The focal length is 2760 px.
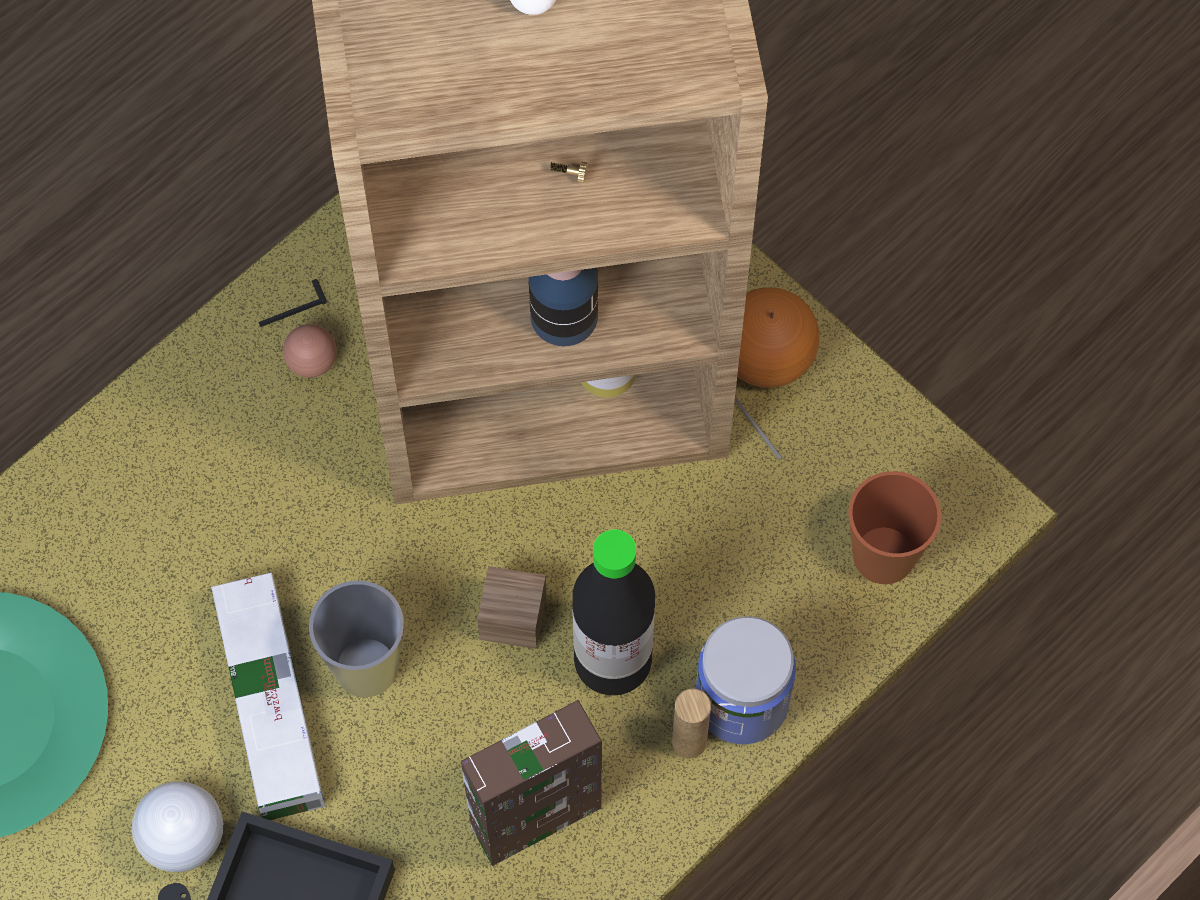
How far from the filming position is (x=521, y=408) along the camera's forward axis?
219.1cm

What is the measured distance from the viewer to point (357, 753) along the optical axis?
2.095 metres

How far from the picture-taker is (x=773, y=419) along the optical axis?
7.234 ft

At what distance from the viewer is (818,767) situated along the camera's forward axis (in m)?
2.834

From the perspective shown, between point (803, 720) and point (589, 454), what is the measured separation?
10.61 inches

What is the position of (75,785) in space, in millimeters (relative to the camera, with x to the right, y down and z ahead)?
(-393, 251, 2070)

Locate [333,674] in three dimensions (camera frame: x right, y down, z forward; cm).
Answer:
(-20.0, 16.9, 207.7)

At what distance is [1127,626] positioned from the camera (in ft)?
9.499

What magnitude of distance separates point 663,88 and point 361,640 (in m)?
0.617

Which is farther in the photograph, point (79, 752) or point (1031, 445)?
point (1031, 445)

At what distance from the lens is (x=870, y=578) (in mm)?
2144

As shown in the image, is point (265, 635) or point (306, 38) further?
point (306, 38)

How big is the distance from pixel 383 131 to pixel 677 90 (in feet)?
0.592

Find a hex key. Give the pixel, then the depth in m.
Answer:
(299,308), 2.239 m

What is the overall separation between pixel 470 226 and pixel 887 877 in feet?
3.829

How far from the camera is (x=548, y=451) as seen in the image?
7.142 feet

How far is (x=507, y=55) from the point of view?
5.553ft

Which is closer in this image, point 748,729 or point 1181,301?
point 748,729
